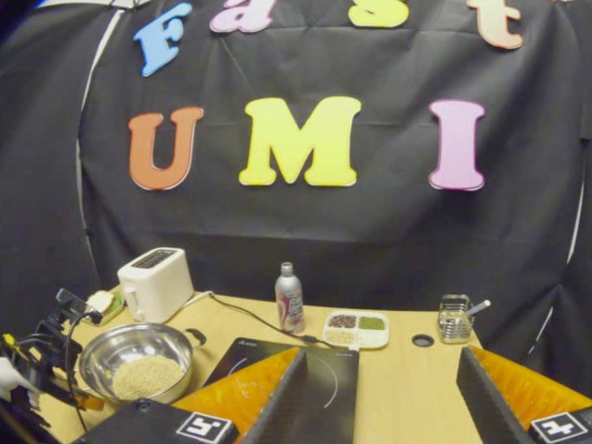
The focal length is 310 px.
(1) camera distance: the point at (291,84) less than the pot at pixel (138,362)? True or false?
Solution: False
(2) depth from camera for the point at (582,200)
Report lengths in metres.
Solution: Looks like 0.583m.
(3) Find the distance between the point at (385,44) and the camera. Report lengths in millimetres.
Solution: About 757mm.
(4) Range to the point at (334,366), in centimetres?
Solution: That's 49.6cm.
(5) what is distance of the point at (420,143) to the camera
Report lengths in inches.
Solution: Close to 30.2in.
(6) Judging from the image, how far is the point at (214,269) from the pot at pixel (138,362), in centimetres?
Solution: Roughly 50.1cm in a straight line.
